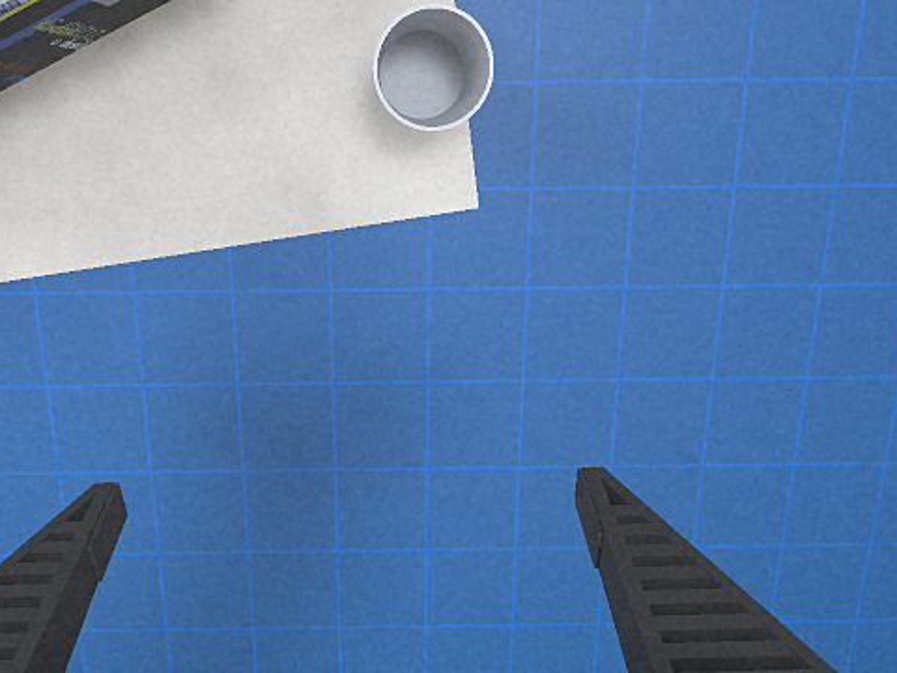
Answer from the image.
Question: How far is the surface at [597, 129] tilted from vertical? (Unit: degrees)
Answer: 90

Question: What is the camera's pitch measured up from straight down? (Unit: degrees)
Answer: 17

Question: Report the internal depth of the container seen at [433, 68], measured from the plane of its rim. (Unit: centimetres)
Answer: 6

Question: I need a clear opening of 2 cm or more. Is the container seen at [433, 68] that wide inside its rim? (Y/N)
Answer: Y.

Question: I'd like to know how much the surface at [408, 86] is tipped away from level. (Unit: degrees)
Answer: 0

